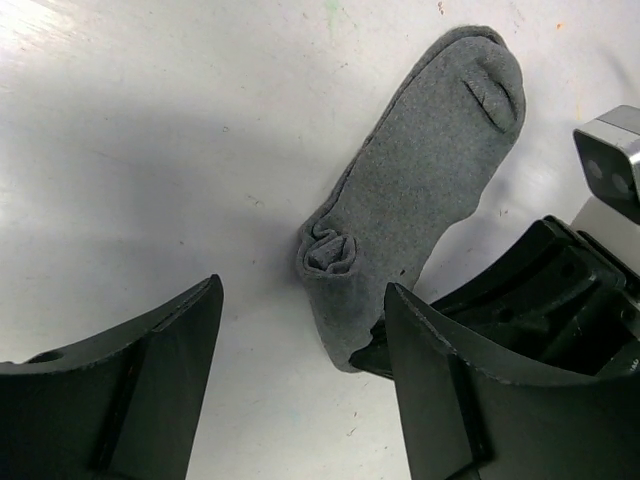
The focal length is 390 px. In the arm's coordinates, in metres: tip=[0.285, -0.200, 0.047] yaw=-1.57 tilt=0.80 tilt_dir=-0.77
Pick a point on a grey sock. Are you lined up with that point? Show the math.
Grey sock: at (416, 179)
Spot straight below the gripper: (257, 257)
Gap right in the picture ≈ 0.093 m
Gap up in the picture ≈ 0.028 m
Picture right, in the arm's axes = (cos(yaw), sin(yaw)) = (cos(-1.57), sin(-1.57)) = (0.001, -1.000)
Picture up, in the arm's axes = (-sin(yaw), cos(yaw)) = (1.000, 0.001)
Move = gap right × picture right + gap up × picture up = 0.093 × (0.001, -1.000) + 0.028 × (1.000, 0.001) = (0.028, -0.093) m
New position = tip + move = (0.285, -0.200) + (0.028, -0.093) = (0.313, -0.293) m
Distance to move = √(0.028² + (-0.093)²) = 0.097 m
Lined up (within 0.02 m)? 0.097 ≥ 0.02, so no
